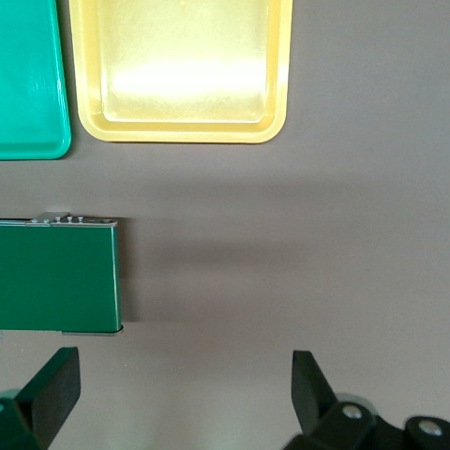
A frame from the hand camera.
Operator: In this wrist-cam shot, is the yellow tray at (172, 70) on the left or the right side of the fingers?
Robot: left
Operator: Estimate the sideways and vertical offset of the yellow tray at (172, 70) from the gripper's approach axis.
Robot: left 0.040 metres and up 0.225 metres
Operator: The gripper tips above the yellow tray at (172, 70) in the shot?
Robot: no
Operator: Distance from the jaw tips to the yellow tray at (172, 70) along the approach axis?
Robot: 0.335 metres
